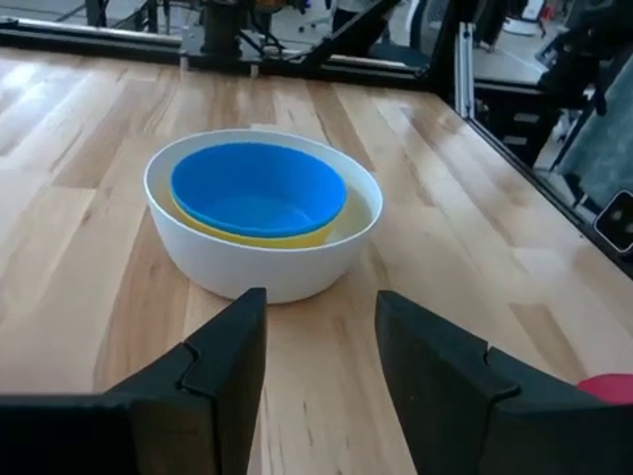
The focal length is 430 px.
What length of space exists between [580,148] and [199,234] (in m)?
2.72

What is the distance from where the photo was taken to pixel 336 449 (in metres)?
0.21

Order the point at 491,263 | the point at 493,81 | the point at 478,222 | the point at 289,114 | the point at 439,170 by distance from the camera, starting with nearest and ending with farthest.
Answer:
the point at 491,263 < the point at 478,222 < the point at 439,170 < the point at 289,114 < the point at 493,81

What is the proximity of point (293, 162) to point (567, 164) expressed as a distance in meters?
2.65

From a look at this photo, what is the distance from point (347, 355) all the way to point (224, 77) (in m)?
0.54

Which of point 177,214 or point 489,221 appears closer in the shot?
point 177,214

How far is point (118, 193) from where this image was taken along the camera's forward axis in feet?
1.17

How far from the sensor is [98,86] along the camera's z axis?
0.56 m

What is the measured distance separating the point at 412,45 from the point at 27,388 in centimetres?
78.6

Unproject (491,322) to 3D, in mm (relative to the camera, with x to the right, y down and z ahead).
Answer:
(120, 59, 303)

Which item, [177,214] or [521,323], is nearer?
[177,214]

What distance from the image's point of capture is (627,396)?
8.65 inches

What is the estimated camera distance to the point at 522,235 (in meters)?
0.41

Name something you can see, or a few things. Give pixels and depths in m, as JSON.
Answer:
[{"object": "yellow bowl", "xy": [302, 240], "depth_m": 0.260}]

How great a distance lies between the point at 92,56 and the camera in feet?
2.20

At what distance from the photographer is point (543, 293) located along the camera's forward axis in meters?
0.34

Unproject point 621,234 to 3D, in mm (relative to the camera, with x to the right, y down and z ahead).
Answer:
(262, -3, 384)

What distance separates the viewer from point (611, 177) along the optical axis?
7.295 ft
